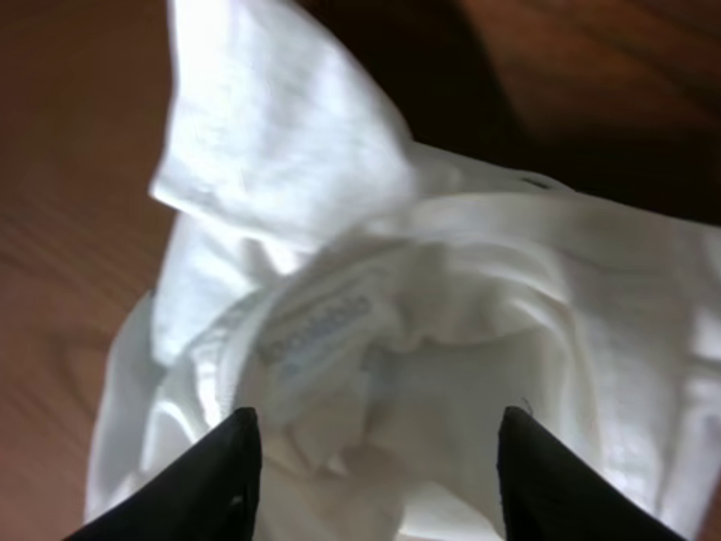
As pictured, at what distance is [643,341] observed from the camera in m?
0.138

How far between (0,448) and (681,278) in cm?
37.3

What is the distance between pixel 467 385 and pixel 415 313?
3.1 centimetres

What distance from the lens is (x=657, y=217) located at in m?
0.147

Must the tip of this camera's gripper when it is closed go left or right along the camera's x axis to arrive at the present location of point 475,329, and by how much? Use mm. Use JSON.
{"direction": "right", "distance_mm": 35}

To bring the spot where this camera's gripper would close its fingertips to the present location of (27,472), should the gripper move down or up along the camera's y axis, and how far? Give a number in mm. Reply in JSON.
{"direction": "down", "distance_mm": 88}

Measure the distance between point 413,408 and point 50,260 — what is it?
224 millimetres

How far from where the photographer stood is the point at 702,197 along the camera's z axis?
0.533 feet

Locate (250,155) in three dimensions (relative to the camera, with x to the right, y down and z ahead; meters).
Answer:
(-0.034, -0.035, 0.152)

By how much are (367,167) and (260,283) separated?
0.054 metres

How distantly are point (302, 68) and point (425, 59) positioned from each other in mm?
71

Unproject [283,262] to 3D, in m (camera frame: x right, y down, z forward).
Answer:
(-0.025, -0.003, 0.160)

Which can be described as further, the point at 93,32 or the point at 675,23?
the point at 93,32

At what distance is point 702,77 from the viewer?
15.9 centimetres

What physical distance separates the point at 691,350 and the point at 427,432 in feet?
0.282

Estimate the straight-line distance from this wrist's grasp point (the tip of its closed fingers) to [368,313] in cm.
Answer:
6.4

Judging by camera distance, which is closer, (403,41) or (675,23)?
(675,23)

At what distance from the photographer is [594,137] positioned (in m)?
0.172

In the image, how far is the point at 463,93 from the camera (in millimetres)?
187

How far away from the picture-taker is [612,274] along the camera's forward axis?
0.469 ft

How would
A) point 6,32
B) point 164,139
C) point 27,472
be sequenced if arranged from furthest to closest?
1. point 27,472
2. point 6,32
3. point 164,139

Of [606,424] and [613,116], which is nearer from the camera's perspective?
[606,424]

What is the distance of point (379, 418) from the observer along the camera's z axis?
16.4cm

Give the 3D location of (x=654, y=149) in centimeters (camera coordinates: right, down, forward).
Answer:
(10.3, -4.2, 16.6)

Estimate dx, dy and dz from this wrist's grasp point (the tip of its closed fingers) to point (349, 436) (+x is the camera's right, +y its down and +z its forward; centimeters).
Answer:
(-0.7, 2.0, 6.4)

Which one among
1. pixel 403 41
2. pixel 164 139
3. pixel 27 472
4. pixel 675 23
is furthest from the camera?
pixel 27 472

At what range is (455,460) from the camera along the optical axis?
0.534 feet
